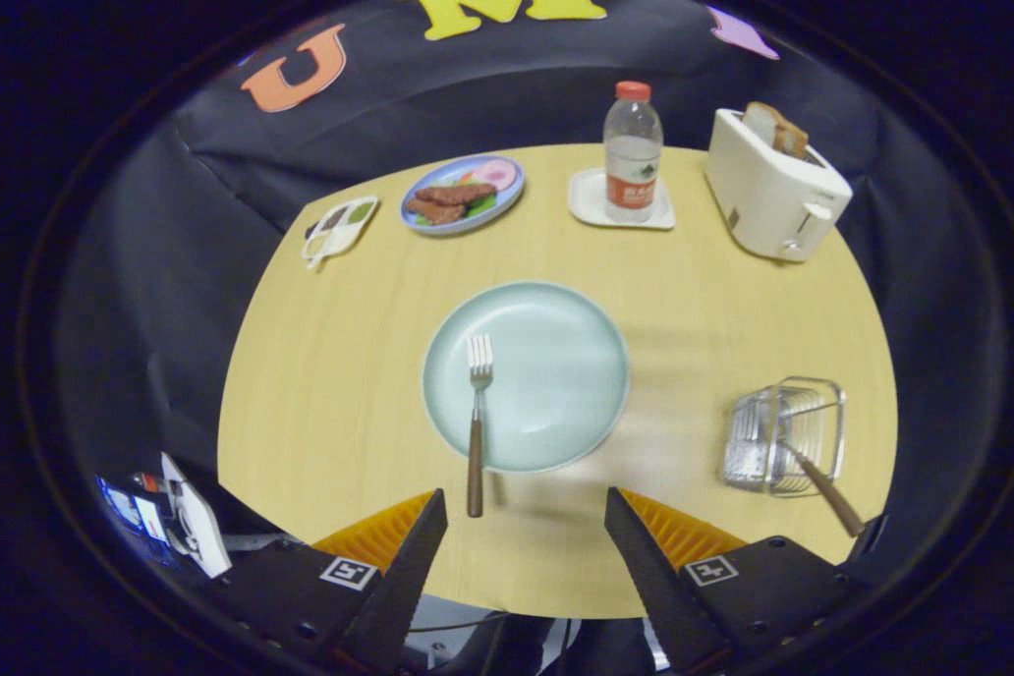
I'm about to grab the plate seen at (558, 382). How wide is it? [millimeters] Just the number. 205
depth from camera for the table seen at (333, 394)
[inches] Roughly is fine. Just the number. 14
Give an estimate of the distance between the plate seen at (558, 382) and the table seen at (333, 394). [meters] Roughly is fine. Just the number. 0.29
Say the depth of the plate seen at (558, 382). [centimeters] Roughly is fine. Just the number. 31
